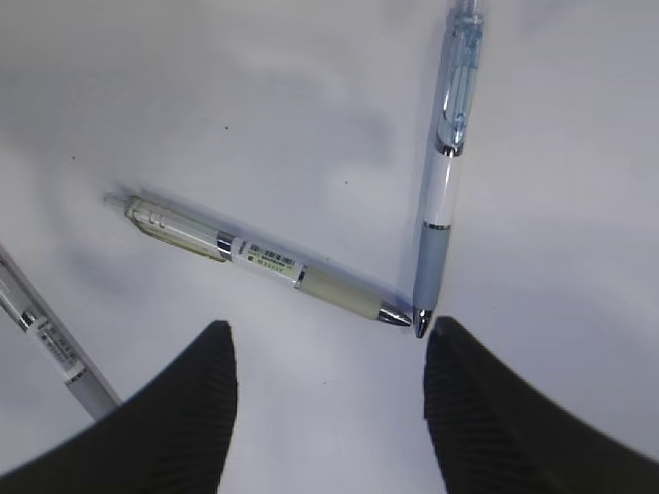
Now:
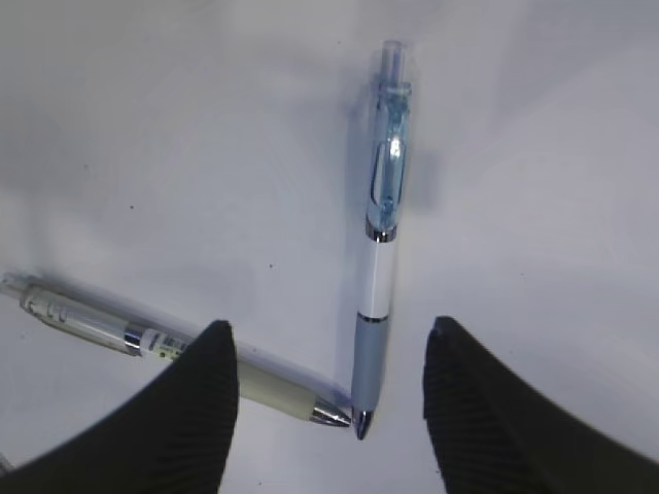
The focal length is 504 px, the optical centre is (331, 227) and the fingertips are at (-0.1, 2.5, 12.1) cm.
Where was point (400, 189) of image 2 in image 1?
[469, 109]
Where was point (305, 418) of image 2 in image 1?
[372, 317]
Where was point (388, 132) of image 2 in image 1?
[464, 55]
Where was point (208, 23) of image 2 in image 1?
out of view
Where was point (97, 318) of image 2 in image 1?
[192, 227]
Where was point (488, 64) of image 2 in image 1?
out of view
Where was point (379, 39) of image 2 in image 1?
out of view
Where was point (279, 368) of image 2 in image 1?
[348, 276]
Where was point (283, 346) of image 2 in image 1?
[352, 255]
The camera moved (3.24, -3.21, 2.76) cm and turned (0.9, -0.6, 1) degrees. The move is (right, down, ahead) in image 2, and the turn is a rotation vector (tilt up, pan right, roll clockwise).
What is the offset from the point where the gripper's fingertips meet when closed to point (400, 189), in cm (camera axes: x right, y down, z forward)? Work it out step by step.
Same point in image 1: (469, 109)
Lens distortion: small
Without the rotation = (469, 109) rotated by (-0.9, 0.6, -1) degrees = (472, 115)
Parallax in y = 115 − 189 = -74 px
Pixels from centre = 115 − 227 = -112 px
Depth = (focal length × move down − pixels from centre × move ahead) ÷ parallax = (504 × (-3.21) − (-112) × 2.76) ÷ (-74) = (-1617.84 − (-309.12)) ÷ (-74) = -1308.72 ÷ (-74) = 17.7 cm
Right of the camera = (x − centre x) × depth ÷ focal length = (400 − 331) × 17.7 ÷ 504 = 2.4 cm
Down from the camera = (y − centre y) × depth ÷ focal length = (189 − 227) × 17.7 ÷ 504 = -1.3 cm
Offset = (right, down, depth) − fingertips = (2.4, -1.3, 17.7) − (-0.1, 2.5, 12.1) = (2.5, -3.8, 5.6) cm
Between the fingers? no
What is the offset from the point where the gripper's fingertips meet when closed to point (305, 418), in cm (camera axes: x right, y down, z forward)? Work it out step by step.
Same point in image 1: (372, 317)
Lens distortion: small
Without the rotation = (372, 317) rotated by (-0.9, 0.6, -1) degrees = (379, 325)
Parallax in y = 325 − 418 = -93 px
Pixels from centre = 325 − 227 = 98 px
Depth = (focal length × move down − pixels from centre × move ahead) ÷ parallax = (504 × (-3.21) − 98 × 2.76) ÷ (-93) = (-1617.84 − 270.48) ÷ (-93) = -1888.32 ÷ (-93) = 20.3 cm
Right of the camera = (x − centre x) × depth ÷ focal length = (305 − 331) × 20.3 ÷ 504 = -1.0 cm
Down from the camera = (y − centre y) × depth ÷ focal length = (418 − 227) × 20.3 ÷ 504 = 7.7 cm
Offset = (right, down, depth) − fingertips = (-1.0, 7.7, 20.3) − (-0.1, 2.5, 12.1) = (-0.9, 5.2, 8.2) cm
Between the fingers? no
